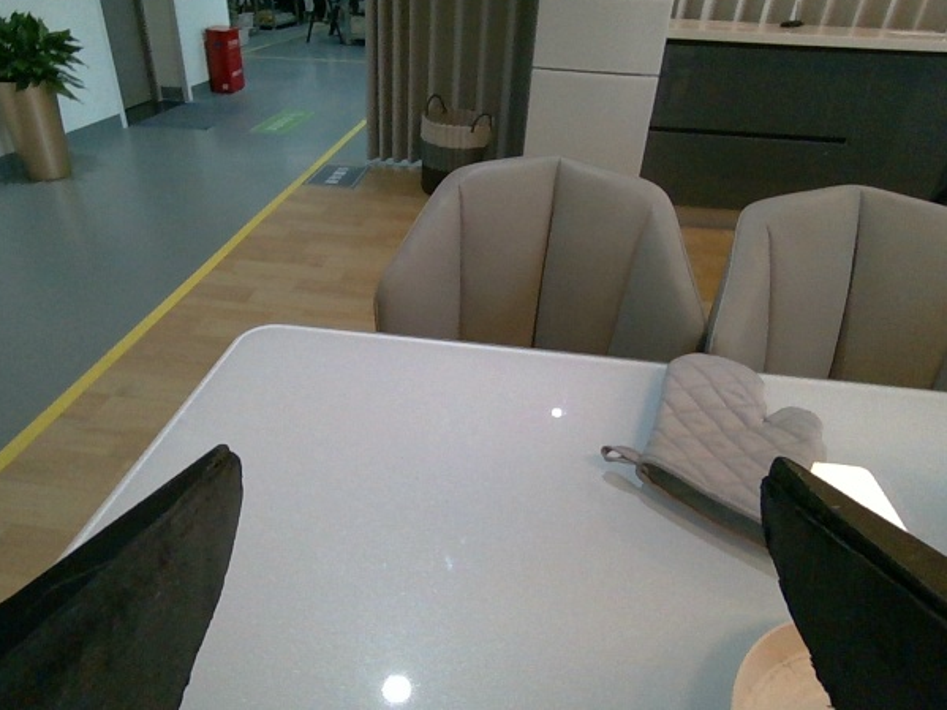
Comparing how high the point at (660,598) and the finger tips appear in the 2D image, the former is lower.
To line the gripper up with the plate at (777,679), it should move 214 millimetres to the right and 332 millimetres down.
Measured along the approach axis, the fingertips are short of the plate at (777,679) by 168 millimetres.
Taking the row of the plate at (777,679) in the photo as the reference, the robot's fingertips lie above it.
